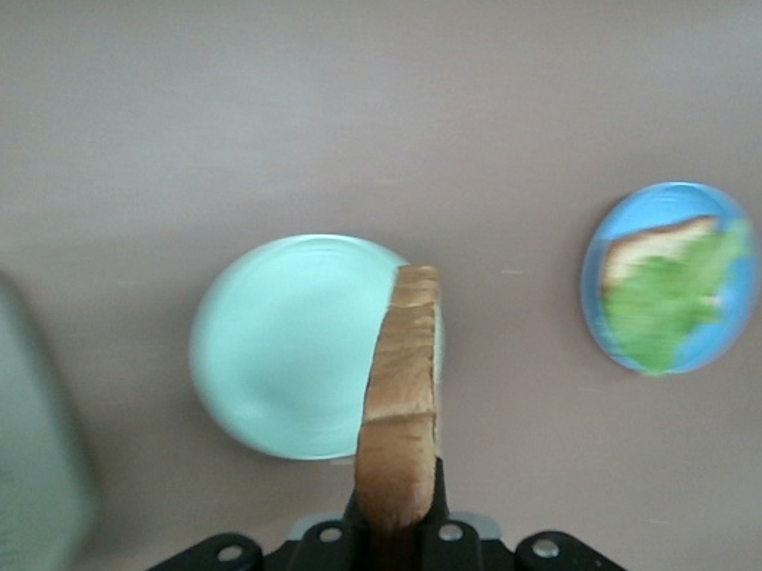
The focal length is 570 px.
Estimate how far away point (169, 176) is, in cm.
45.3
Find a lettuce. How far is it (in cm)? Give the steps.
Location: (654, 309)
Endpoints: (621, 347), (746, 225)
Size in pixels = sqrt((746 - 621)^2 + (347 - 225)^2) = 175 px
True size ≈ 18.2 cm
Depth = focal length * true size / size in pixels = 570 * 18.2 / 175 = 59.3 cm
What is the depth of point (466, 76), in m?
0.51
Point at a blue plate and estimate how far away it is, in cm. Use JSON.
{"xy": [670, 203], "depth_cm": 57.8}
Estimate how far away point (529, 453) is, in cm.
58.3
